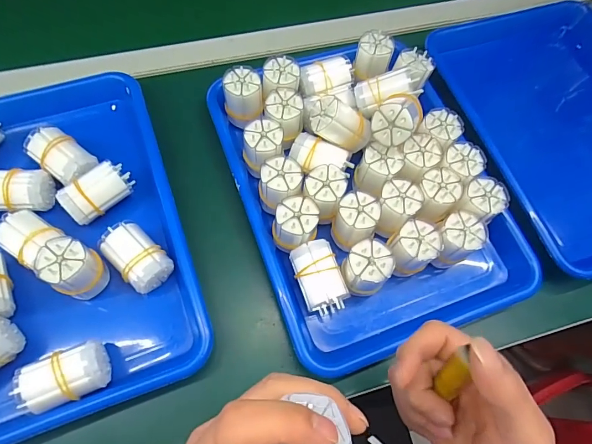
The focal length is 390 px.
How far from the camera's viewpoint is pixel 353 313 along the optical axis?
0.366 meters

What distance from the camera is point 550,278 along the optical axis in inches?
16.21

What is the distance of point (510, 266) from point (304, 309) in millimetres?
211

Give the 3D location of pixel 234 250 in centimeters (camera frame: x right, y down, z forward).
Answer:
(-6.1, 2.8, 38.9)

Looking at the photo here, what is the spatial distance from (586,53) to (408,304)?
1.451 feet

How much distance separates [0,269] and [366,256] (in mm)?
318

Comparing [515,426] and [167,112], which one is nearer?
[515,426]

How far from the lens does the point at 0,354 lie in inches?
12.21

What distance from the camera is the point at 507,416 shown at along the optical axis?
0.204 m

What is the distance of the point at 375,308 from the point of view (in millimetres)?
376

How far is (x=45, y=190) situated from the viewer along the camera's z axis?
0.374 meters

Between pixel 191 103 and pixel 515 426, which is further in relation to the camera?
pixel 191 103

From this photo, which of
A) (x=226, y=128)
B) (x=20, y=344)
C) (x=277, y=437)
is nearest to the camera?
(x=277, y=437)

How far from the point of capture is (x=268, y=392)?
0.672 ft

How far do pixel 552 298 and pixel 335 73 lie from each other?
33.2cm

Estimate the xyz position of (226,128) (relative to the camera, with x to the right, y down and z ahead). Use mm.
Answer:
(-74, -99, 415)

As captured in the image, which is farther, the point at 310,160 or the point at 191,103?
the point at 191,103

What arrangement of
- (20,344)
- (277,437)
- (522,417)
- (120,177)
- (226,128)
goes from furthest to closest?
(226,128) → (120,177) → (20,344) → (522,417) → (277,437)

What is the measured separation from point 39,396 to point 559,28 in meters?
0.724

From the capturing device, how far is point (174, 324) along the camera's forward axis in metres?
0.361

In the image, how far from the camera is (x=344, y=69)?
43.8 cm

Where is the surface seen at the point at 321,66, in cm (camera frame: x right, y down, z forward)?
(2.8, -17.1, 43.1)

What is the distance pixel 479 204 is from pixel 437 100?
0.473 ft
